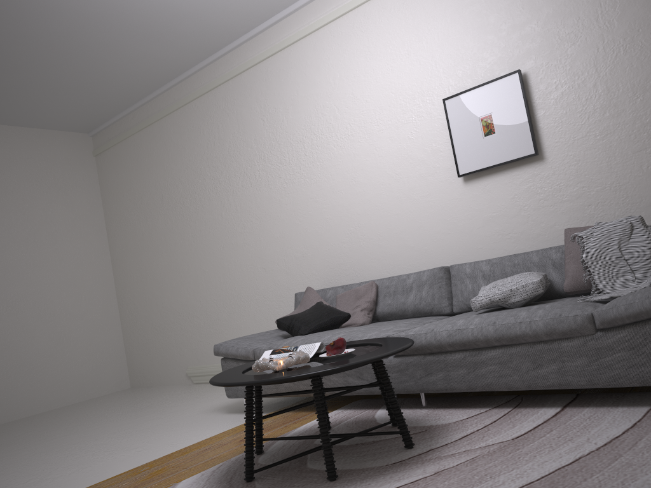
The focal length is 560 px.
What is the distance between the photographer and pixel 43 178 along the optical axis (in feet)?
21.5

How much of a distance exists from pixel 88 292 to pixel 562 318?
19.1 feet

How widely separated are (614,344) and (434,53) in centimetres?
255

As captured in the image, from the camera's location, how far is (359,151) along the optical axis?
4.57 metres

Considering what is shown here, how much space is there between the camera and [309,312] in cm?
406

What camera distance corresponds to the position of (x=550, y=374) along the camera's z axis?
257 centimetres

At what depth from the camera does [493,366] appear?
273 cm

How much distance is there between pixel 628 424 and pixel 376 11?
136 inches

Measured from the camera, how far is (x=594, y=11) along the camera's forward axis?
343 cm

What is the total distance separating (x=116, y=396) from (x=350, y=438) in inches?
178

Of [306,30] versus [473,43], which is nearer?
[473,43]

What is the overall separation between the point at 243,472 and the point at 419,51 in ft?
10.3

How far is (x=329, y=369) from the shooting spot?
2.14m

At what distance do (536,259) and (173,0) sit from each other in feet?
11.2

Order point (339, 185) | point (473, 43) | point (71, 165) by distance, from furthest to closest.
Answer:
point (71, 165) → point (339, 185) → point (473, 43)

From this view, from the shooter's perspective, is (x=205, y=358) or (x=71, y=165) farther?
(x=71, y=165)

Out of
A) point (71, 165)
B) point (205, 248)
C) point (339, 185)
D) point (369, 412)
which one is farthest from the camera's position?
point (71, 165)

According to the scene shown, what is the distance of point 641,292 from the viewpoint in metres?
2.45

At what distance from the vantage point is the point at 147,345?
6617 millimetres

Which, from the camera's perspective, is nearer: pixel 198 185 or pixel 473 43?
pixel 473 43

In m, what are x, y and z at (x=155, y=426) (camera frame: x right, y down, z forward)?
(-1.39, 1.32, 4.07)

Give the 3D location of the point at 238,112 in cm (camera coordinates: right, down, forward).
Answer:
(-106, -127, 543)

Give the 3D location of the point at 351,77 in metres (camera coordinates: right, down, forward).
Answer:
(0.03, -1.36, 4.58)
